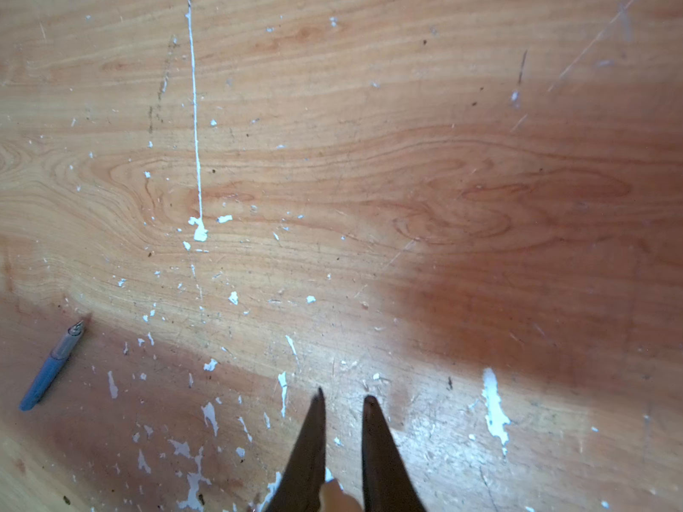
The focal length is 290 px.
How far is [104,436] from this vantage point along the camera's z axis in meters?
0.224

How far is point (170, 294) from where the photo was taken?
188mm

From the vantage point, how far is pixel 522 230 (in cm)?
11.0

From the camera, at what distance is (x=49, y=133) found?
0.233 metres

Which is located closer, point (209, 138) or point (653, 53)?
point (653, 53)

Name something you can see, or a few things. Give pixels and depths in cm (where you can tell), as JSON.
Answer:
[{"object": "beige pen cap", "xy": [337, 498]}, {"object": "blue pen", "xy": [53, 366], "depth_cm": 23.1}]

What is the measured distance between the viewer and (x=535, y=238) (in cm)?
10.9

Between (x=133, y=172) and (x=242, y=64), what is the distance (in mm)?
106

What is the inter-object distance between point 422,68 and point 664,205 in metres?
0.098

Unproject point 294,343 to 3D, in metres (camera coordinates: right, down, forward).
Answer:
(-0.025, 0.043, 0.154)

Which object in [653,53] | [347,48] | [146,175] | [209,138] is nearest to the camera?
[653,53]

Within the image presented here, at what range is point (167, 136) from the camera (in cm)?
18.1

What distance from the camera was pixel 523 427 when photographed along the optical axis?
114 millimetres

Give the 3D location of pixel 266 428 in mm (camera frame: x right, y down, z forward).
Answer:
(-42, 90, 164)

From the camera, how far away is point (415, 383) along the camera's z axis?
13.0 centimetres

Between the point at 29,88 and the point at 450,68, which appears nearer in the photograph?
the point at 450,68

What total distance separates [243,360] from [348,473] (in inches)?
3.08

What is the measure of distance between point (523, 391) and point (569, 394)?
15 millimetres
